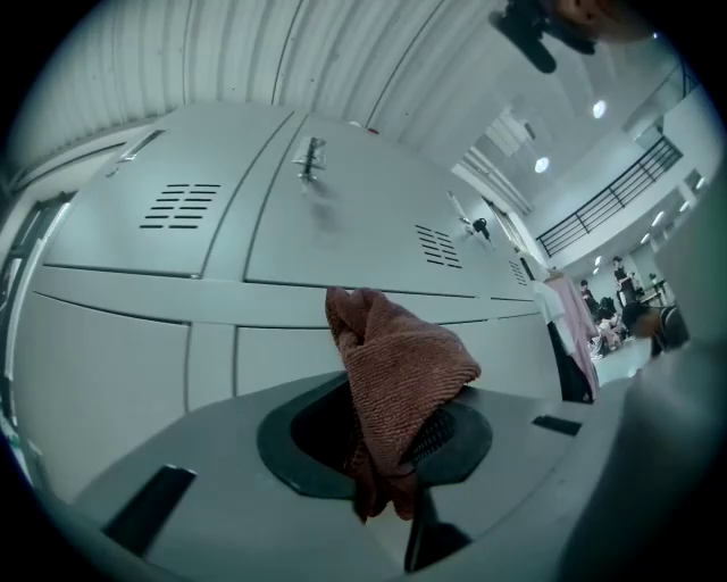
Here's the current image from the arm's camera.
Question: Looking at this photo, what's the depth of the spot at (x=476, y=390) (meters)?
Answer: 0.064 m.

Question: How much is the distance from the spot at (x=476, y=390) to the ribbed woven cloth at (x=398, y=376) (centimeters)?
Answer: 3.9 cm.

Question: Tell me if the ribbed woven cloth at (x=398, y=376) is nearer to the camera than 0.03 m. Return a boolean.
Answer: False

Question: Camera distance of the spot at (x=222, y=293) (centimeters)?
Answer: 9.3 cm.

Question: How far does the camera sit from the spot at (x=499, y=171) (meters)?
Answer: 3.178 m.

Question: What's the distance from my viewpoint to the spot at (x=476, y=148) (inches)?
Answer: 110.5 in.

